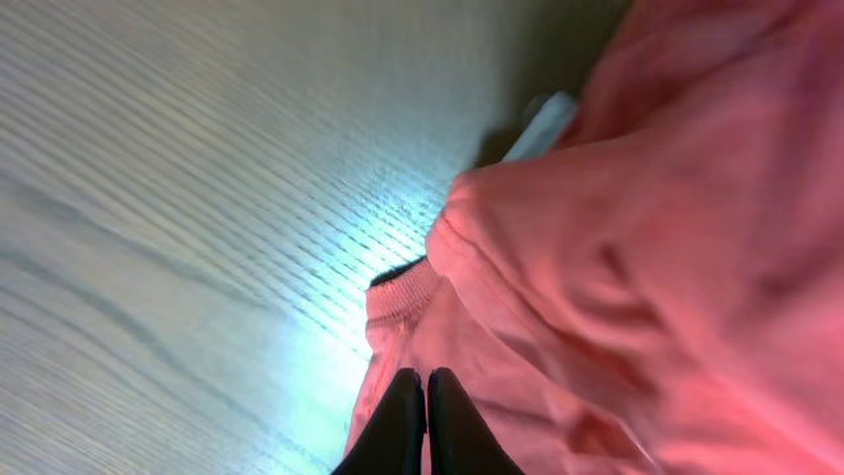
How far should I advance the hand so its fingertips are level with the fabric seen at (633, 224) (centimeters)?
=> 7.5
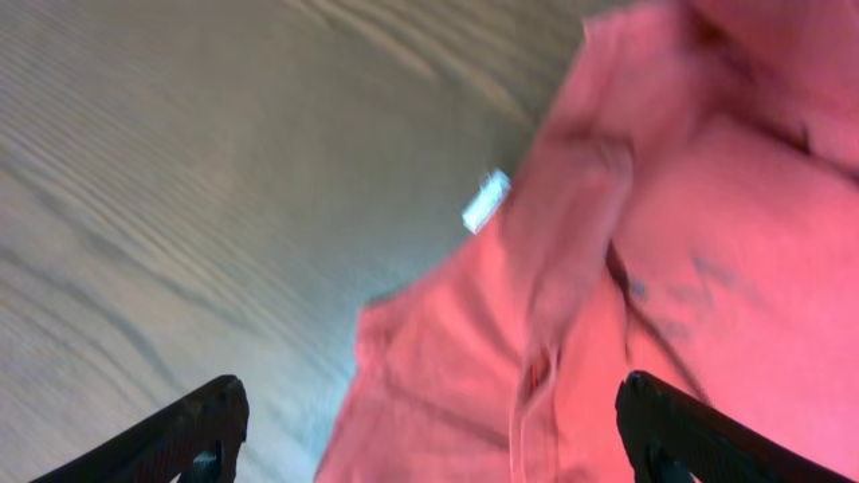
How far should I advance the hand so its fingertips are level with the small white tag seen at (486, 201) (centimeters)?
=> 14.7
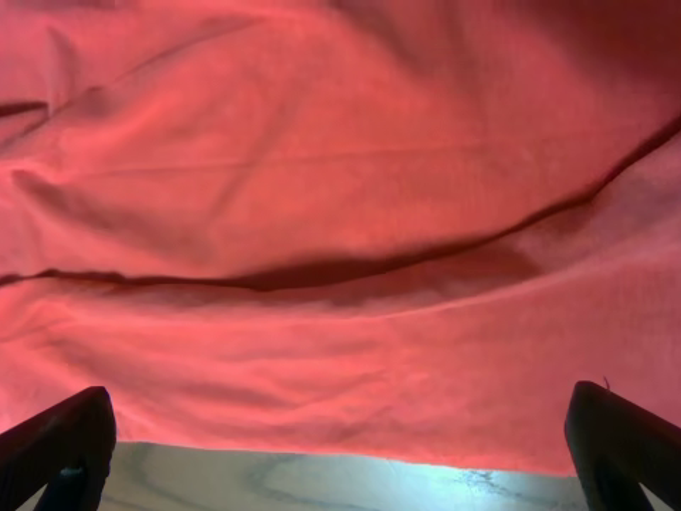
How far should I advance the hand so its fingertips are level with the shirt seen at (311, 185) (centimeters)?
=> 15.1
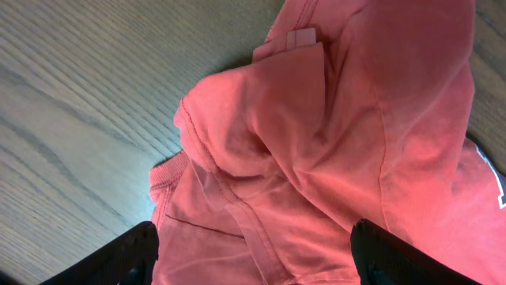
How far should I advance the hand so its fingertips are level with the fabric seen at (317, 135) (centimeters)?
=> 8.3
